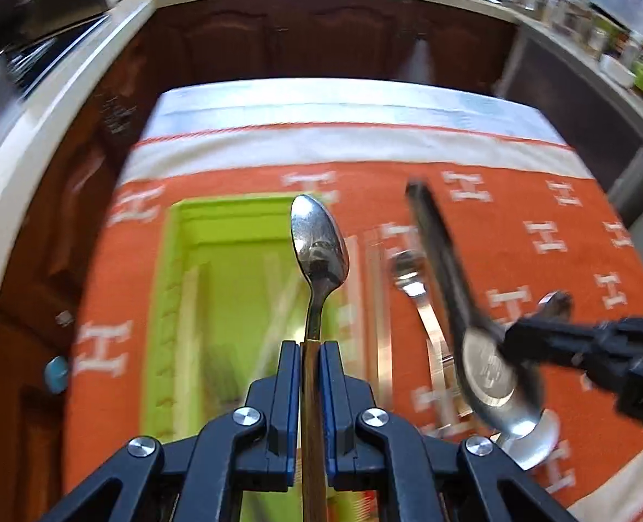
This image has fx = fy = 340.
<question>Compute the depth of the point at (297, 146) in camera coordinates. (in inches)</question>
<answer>14.0 inches</answer>
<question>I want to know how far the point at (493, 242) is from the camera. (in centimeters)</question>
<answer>30.4 centimeters</answer>
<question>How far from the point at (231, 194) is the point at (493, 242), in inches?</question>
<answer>10.3 inches</answer>
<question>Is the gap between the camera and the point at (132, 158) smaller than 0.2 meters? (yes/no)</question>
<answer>no</answer>
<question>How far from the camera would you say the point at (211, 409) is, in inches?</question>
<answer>8.0 inches</answer>
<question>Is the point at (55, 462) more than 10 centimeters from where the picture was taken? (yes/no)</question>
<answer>yes</answer>
